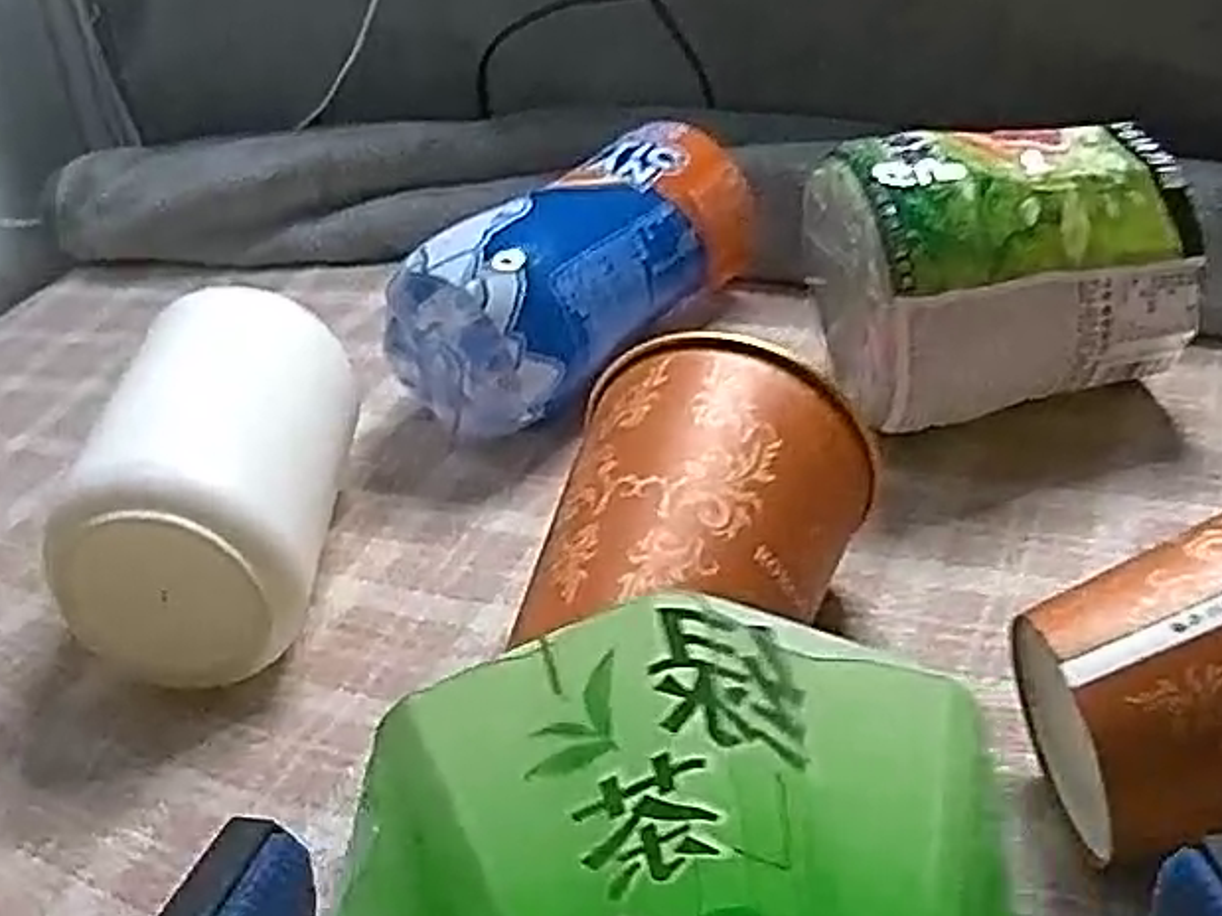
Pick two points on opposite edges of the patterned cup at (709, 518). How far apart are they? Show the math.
Actual size: about 5.9 cm
Edge pixels: (572, 472), (837, 562)
Apparent size = sqrt((837 - 572)^2 + (562 - 472)^2) = 280 px
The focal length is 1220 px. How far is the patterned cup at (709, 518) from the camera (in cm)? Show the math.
Depth = focal length * actual size / apparent size = 1220 * 5.9 / 280 = 25.7 cm
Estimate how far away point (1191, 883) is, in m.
0.106
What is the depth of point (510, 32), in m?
0.451
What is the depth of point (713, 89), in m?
0.446
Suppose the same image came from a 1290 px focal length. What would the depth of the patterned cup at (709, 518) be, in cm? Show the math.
Depth = focal length * actual size / apparent size = 1290 * 5.9 / 280 = 27.2 cm
